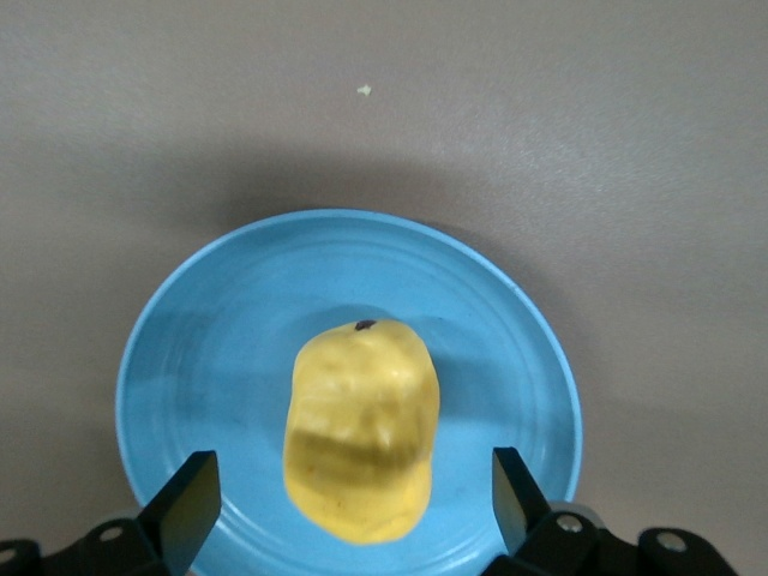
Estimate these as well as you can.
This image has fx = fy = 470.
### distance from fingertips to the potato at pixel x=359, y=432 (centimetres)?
1.1 cm.

